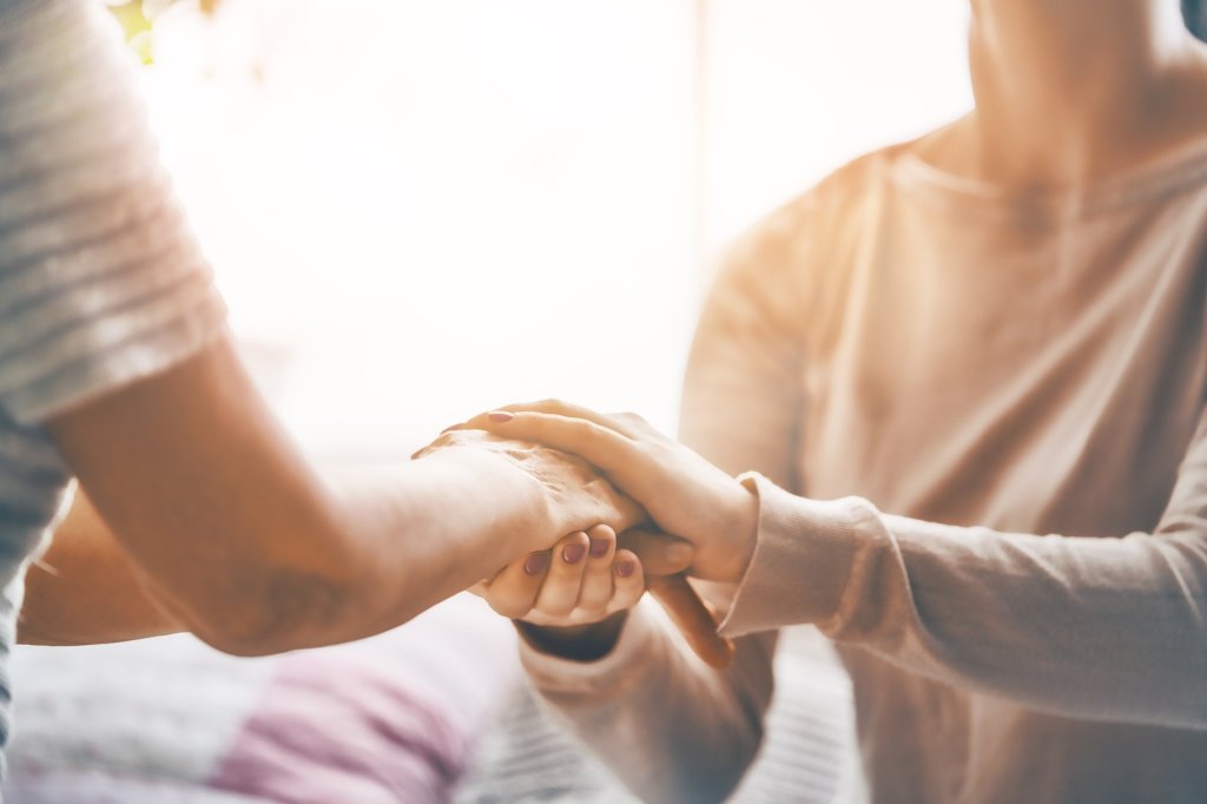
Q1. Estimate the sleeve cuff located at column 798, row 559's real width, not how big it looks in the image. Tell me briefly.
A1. Somewhere near 9.5 cm.

